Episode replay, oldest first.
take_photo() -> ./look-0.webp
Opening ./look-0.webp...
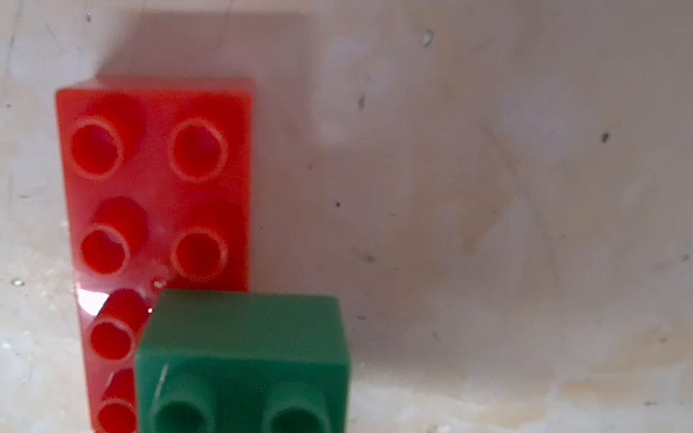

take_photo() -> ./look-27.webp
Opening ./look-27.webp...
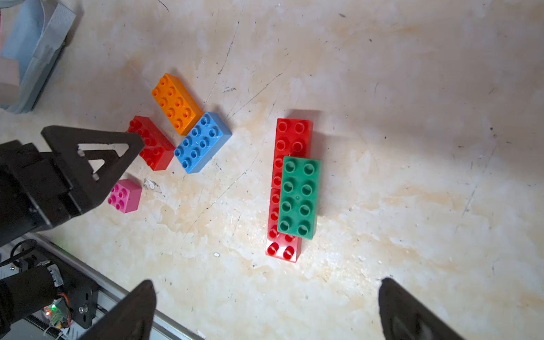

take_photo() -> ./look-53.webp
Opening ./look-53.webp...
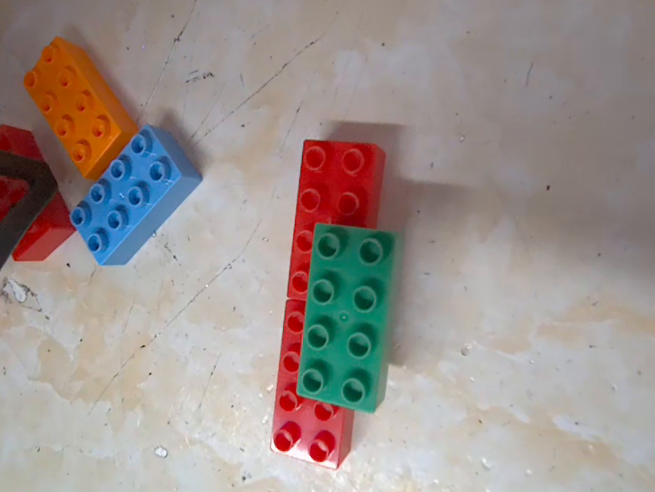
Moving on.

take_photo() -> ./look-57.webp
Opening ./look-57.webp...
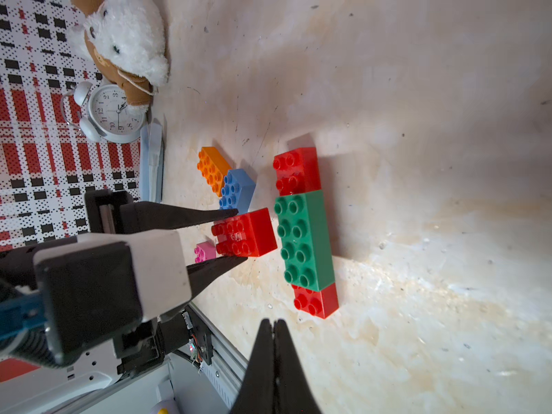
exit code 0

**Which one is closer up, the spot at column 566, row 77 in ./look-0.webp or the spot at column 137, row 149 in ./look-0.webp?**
the spot at column 137, row 149 in ./look-0.webp

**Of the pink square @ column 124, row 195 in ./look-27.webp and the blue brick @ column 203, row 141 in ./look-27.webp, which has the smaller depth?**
the blue brick

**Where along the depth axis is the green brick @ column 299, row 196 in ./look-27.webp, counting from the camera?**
20.2 centimeters

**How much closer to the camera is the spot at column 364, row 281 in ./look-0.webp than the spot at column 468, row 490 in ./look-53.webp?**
10.7 centimeters

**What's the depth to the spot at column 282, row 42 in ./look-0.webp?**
10.2 centimeters

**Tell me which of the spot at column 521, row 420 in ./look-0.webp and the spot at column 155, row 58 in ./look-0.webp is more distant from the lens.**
the spot at column 521, row 420 in ./look-0.webp

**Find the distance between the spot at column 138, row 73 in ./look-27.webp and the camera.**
30.5 centimeters

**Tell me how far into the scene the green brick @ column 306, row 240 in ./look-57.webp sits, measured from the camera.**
16.3 centimeters

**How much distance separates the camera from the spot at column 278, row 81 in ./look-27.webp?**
24.1 centimeters

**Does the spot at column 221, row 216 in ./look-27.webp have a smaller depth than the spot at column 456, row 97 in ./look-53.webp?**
no

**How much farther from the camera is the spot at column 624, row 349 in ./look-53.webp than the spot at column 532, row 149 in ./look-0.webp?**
9.4 centimeters

